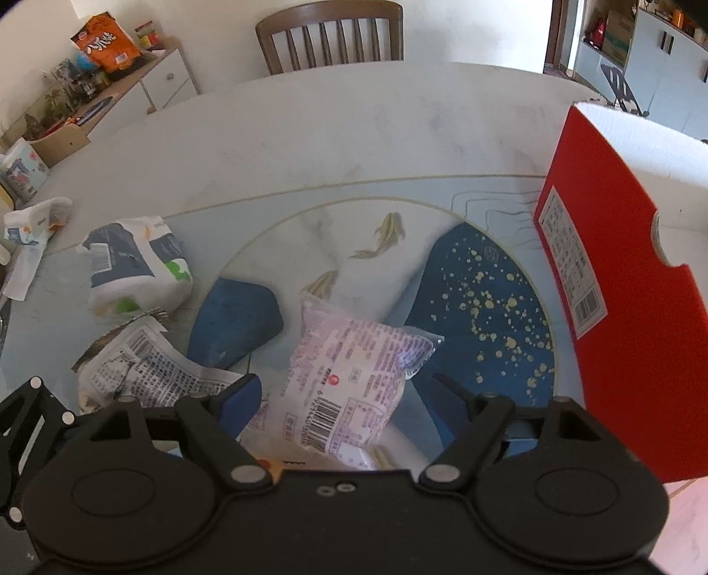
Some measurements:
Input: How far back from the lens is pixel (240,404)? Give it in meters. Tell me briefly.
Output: Measured from the camera, pixel (240,404) is 0.109 m away.
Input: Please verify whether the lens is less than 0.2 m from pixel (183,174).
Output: no
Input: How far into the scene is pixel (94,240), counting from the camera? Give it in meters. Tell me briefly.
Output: Pixel (94,240) sits 0.195 m from the camera.
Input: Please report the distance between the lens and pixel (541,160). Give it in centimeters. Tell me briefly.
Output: From the lens, pixel (541,160) is about 26.5 cm away.
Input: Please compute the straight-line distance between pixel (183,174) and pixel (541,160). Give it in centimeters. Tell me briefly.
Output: The 3D distance between pixel (183,174) and pixel (541,160) comes to 38.2 cm.
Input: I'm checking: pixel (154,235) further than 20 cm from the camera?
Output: yes
